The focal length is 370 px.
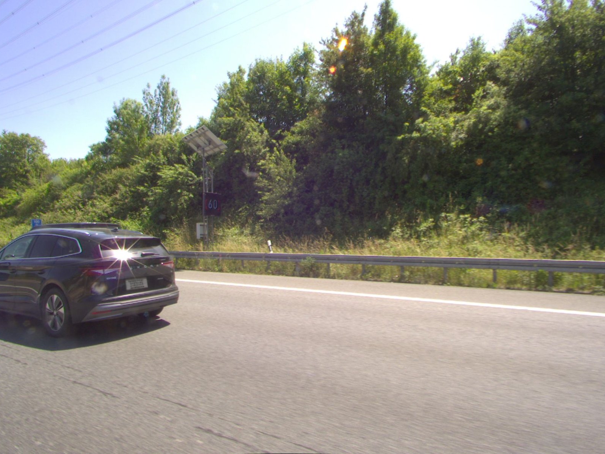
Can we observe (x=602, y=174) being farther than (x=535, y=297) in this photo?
Yes

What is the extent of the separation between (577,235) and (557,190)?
2.88 meters

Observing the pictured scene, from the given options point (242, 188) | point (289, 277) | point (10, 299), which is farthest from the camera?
point (242, 188)

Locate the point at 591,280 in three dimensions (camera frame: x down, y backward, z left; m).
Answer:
(1.42, -10.49, -7.89)

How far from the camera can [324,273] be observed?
13.4 m

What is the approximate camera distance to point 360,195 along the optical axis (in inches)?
722

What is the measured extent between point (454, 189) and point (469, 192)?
2.00 ft

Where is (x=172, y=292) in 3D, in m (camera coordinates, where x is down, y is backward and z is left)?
(1.05, -6.08, 2.17)

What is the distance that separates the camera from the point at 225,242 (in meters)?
19.2

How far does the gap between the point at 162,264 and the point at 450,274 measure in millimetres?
9188

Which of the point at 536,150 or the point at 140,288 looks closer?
the point at 140,288

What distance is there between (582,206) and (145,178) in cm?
2534

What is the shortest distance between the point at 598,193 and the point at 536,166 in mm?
2362

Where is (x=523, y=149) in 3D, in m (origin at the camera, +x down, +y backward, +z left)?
(-3.23, -16.64, -9.59)

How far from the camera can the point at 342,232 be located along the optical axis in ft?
58.3

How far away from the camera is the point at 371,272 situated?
1312cm

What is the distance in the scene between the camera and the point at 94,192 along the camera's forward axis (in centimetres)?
3068

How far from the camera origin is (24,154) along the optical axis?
148 ft

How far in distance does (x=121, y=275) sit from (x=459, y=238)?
1238 centimetres

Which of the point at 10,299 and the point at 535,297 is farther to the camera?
the point at 535,297

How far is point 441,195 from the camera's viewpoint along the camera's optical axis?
17411mm

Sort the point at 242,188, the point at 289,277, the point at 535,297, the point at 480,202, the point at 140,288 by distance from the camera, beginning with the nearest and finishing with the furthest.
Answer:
the point at 140,288 < the point at 535,297 < the point at 289,277 < the point at 480,202 < the point at 242,188

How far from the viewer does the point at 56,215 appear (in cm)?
2932
